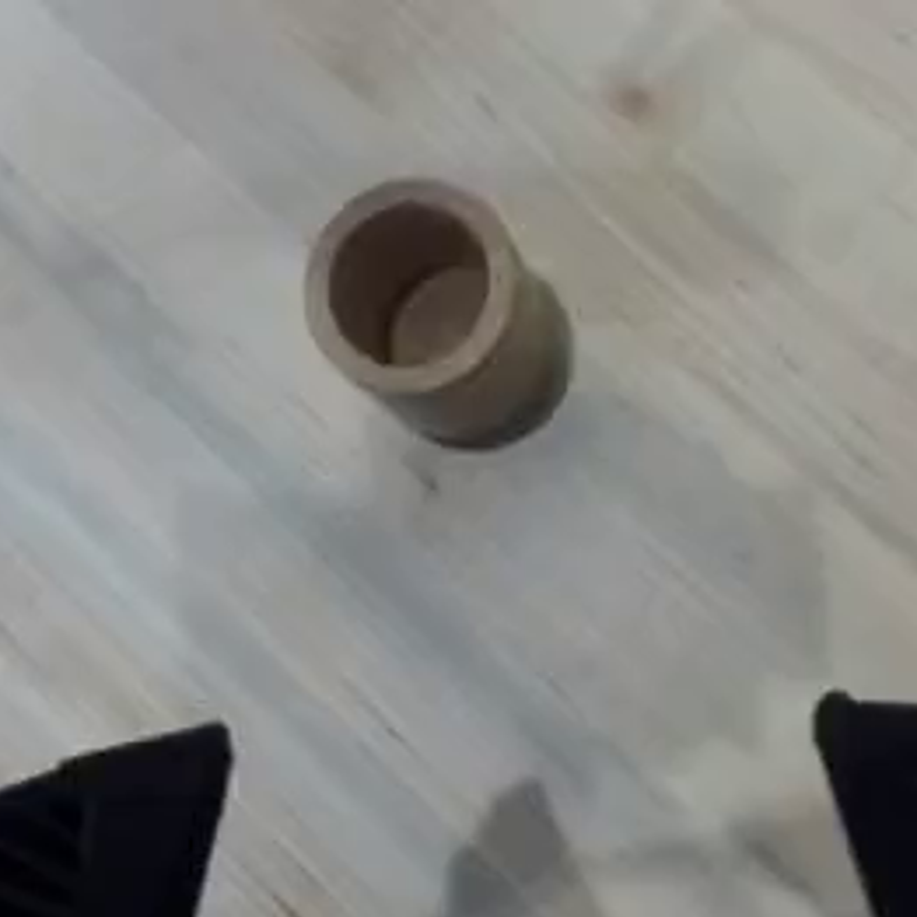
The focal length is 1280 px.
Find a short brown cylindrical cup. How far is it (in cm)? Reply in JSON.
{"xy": [414, 257], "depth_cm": 36.4}
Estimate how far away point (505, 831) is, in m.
0.374
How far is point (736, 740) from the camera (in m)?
0.364
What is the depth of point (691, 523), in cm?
37.1
